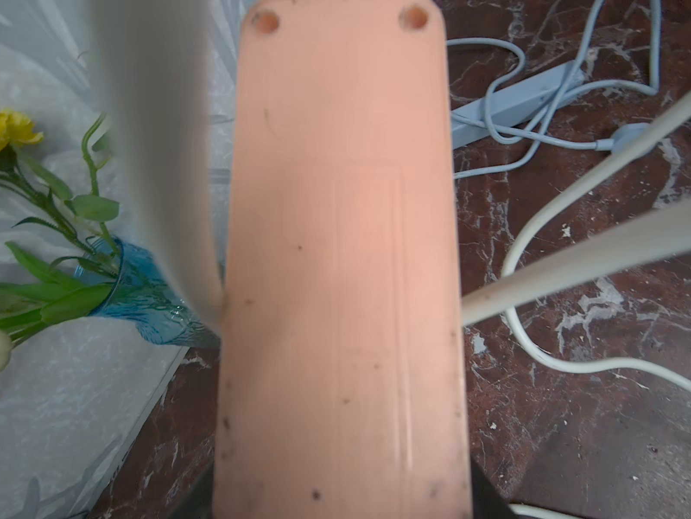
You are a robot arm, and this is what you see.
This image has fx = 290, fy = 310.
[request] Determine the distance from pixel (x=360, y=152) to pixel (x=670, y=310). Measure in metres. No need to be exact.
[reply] 0.39 m
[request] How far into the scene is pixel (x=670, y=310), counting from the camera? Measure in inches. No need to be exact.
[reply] 11 in
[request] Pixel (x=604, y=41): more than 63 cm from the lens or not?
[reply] No
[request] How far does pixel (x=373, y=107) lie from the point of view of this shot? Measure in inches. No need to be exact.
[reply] 3 in
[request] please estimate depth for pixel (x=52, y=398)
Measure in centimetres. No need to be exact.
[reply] 38 cm
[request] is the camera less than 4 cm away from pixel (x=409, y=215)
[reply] No
